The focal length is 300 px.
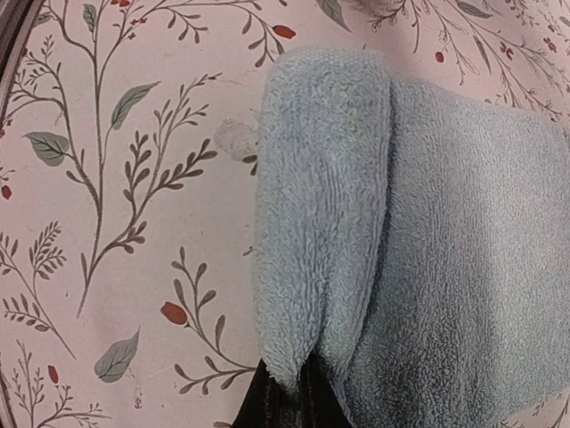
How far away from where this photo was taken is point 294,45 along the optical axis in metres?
0.127

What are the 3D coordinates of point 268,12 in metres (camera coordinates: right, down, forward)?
(-0.009, -0.100, 0.130)

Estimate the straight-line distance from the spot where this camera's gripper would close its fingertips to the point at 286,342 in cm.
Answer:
1.5

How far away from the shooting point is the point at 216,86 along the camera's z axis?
0.120 meters

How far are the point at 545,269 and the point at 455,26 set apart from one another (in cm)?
14.8

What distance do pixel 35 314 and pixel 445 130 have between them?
19.7 centimetres

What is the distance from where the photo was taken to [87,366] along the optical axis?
9.6 cm

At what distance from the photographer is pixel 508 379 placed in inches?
3.84

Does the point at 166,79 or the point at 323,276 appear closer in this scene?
the point at 323,276

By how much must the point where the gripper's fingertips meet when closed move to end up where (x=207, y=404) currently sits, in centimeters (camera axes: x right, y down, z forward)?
(-3.2, 2.2, 0.6)

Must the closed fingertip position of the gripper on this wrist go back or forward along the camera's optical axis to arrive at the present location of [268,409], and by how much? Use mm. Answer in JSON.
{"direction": "back", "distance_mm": 30}

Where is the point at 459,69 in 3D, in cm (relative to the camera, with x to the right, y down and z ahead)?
(9.5, -7.8, 13.6)

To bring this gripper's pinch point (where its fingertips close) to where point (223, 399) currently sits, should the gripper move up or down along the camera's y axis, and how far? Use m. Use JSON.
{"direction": "down", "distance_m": 0.020}

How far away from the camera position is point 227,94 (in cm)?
12.0

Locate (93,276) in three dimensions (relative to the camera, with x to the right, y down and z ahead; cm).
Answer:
(-7.7, 2.6, 10.3)

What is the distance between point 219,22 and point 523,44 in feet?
0.686

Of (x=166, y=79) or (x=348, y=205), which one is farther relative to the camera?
(x=166, y=79)

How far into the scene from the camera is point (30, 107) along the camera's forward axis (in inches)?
4.34

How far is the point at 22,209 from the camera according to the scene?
0.337 ft

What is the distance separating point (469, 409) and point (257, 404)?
9.7 centimetres

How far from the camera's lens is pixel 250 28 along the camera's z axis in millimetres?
127

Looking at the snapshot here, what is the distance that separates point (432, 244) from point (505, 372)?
0.241 ft

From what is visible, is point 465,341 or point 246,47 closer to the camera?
point 465,341

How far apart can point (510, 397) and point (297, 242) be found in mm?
128

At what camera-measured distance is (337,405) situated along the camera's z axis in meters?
0.063
